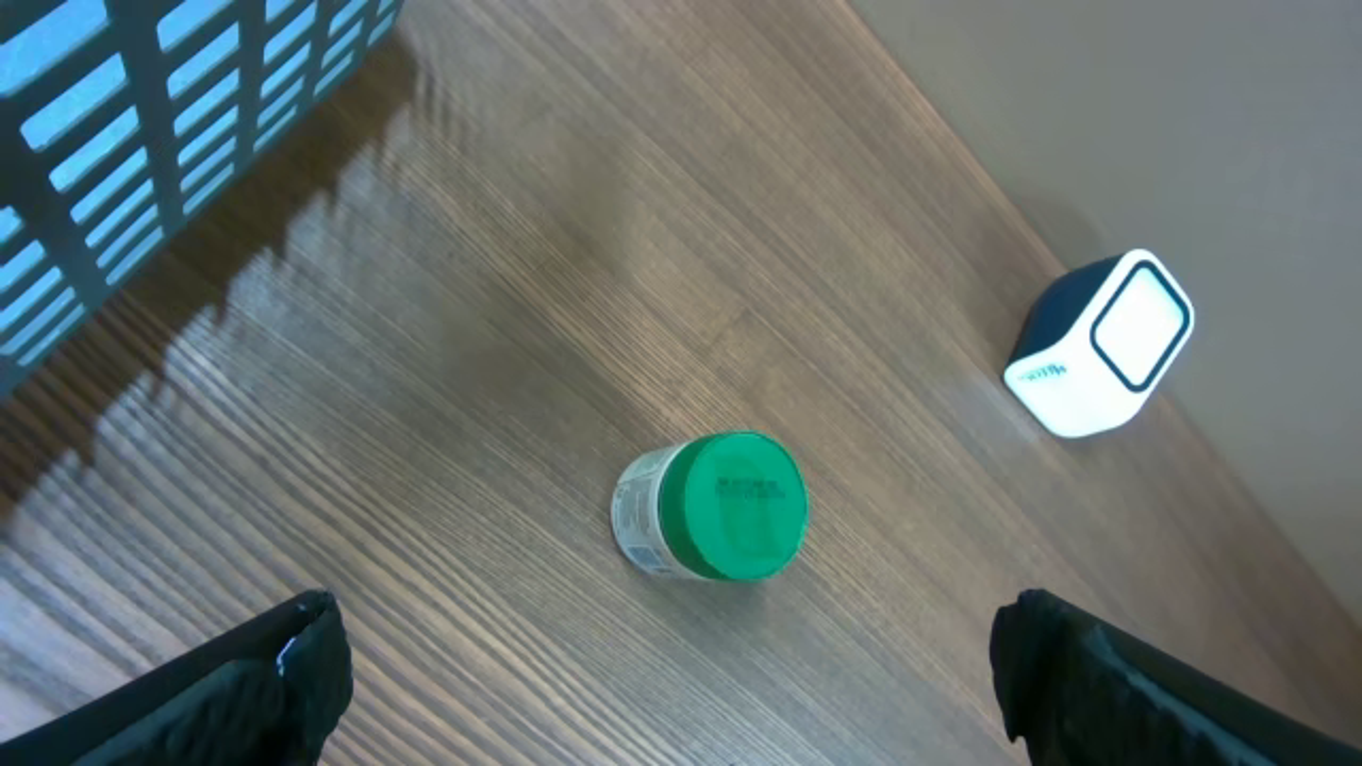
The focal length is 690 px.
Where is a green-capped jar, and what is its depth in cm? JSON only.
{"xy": [711, 498], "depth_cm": 29.7}
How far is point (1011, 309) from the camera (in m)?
0.56
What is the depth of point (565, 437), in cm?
36.0
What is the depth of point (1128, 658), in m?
0.07
